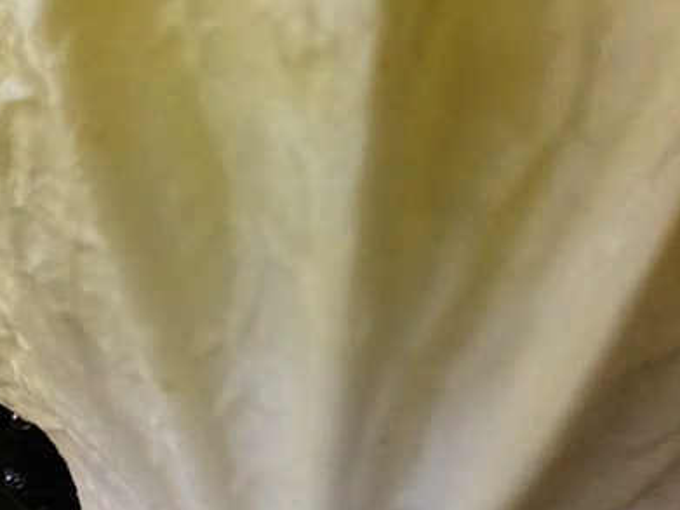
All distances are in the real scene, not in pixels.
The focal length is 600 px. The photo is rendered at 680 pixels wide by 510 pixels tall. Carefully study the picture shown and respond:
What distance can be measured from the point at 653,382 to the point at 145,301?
0.048 m

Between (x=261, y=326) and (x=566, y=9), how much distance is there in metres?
0.037

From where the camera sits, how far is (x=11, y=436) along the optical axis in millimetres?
135

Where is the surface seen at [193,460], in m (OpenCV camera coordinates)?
(-0.014, 0.020, 0.054)

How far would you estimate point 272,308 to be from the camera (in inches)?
2.01

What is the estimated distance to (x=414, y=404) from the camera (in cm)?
5.2

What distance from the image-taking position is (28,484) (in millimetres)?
137

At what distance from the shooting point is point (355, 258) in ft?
0.158

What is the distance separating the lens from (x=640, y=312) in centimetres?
4.8

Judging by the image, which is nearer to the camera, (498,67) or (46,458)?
(498,67)

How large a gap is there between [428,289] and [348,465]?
0.059ft

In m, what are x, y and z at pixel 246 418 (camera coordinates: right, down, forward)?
(-0.009, 0.015, 0.054)

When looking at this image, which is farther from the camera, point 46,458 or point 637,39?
point 46,458

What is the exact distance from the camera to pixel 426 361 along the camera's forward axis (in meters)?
0.051

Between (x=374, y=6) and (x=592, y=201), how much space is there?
24mm

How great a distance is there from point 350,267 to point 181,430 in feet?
0.075

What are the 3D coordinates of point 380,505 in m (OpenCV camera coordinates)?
(0.004, 0.024, 0.054)

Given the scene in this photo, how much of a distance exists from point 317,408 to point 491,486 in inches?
0.71

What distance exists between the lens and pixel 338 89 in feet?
0.149

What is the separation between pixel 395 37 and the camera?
0.044 meters
